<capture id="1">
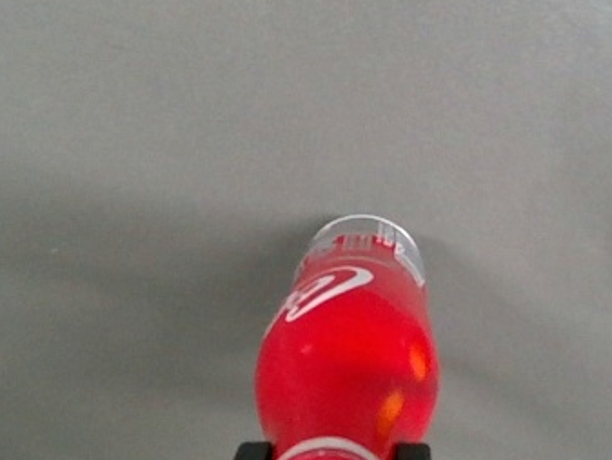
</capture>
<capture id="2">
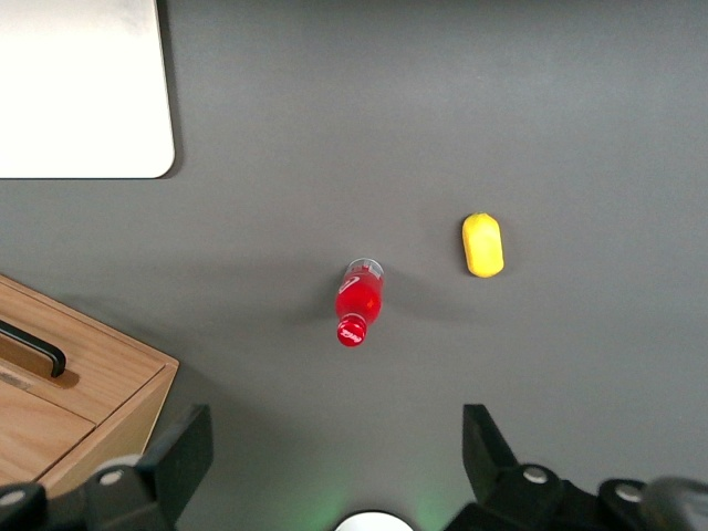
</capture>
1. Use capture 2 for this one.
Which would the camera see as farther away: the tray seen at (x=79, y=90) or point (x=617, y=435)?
I think point (x=617, y=435).
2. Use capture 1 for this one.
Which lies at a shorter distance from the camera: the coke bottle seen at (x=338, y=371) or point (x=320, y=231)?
the coke bottle seen at (x=338, y=371)
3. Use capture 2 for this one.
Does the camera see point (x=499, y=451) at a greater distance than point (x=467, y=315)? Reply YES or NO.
NO.
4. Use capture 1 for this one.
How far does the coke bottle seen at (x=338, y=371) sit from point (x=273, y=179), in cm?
They're about 17.6 cm apart.
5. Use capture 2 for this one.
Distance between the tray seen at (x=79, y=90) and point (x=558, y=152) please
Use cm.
Straight line: 61.0 cm.
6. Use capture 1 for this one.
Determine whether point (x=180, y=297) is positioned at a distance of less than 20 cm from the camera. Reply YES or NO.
NO.
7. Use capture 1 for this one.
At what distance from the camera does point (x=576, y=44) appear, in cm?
Roughly 30.1 cm from the viewpoint.
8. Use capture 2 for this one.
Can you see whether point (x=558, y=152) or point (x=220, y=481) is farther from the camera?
Looks like point (x=220, y=481).
